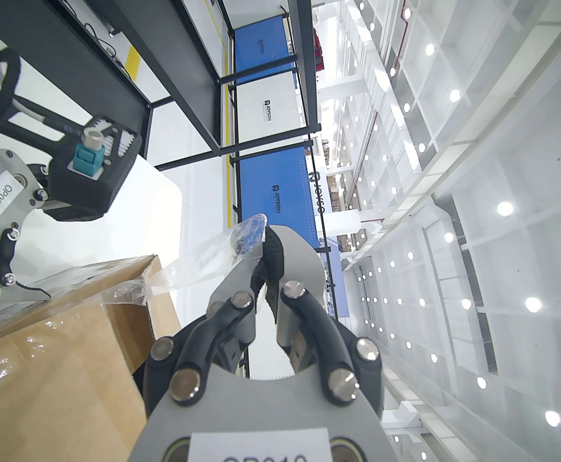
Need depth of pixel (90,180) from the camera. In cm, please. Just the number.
12.1

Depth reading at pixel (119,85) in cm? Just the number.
77.3

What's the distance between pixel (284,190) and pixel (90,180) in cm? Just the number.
270.7

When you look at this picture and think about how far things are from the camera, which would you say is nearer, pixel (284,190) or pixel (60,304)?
pixel (60,304)

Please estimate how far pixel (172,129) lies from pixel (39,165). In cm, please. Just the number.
185.9

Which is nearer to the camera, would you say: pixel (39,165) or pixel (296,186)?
pixel (39,165)

